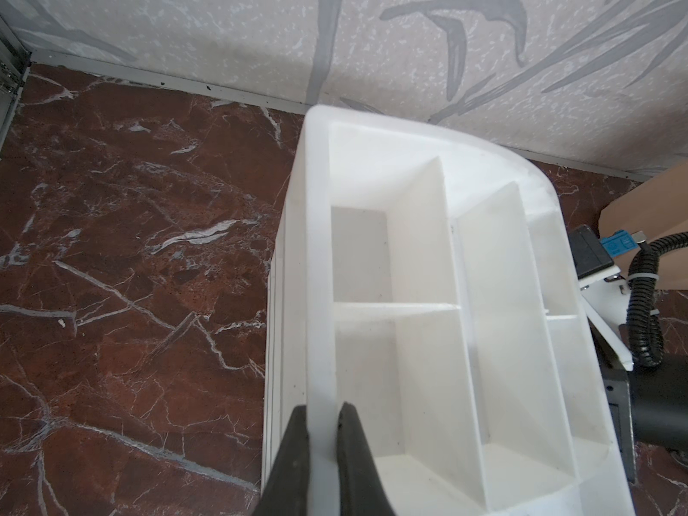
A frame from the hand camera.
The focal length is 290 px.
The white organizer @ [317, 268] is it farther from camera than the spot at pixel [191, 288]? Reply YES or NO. NO
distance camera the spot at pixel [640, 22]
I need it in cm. 36.8 cm
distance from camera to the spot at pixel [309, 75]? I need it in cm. 40.8 cm
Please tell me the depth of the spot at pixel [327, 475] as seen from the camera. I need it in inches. 3.1 in
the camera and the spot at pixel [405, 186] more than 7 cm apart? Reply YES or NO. YES
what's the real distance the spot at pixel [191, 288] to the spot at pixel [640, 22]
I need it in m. 0.607 m
